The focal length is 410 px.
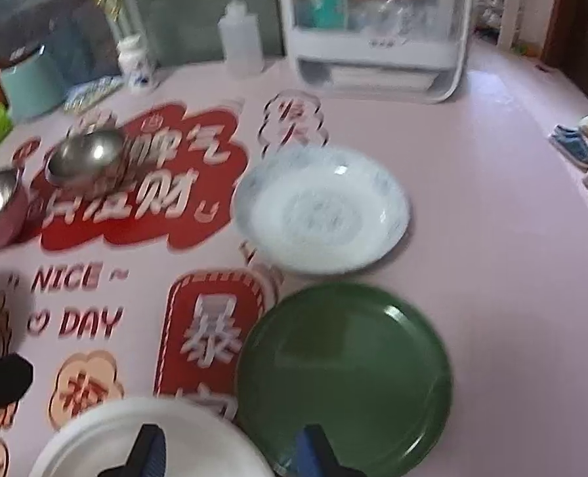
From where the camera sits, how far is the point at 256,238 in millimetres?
399

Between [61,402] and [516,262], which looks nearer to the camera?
[61,402]

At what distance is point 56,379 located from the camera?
317 millimetres

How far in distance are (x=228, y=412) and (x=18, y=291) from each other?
11.55 inches

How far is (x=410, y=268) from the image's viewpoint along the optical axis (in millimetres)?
388

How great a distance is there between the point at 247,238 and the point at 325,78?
0.31 metres

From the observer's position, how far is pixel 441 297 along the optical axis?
14.44 inches

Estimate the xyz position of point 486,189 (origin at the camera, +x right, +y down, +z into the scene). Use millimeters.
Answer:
(241, -72, 462)

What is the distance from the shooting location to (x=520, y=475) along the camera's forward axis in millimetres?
258

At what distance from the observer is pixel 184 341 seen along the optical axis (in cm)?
34.2

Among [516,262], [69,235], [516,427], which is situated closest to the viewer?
[516,427]

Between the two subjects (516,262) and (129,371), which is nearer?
(129,371)

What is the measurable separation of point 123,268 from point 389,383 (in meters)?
0.29

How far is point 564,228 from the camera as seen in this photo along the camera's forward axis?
1.403 ft

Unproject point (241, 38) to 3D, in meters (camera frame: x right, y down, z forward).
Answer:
(-0.069, -0.328, 0.589)

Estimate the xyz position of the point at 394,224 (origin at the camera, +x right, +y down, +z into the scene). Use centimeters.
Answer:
(10.1, -1.7, 39.8)

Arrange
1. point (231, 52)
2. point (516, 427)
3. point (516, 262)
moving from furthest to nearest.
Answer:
1. point (231, 52)
2. point (516, 262)
3. point (516, 427)

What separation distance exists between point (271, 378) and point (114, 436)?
0.14 metres

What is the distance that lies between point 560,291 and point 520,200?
12.9cm

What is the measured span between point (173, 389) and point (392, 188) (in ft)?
0.98

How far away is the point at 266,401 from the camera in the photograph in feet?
0.97

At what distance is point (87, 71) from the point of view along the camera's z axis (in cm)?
71.8
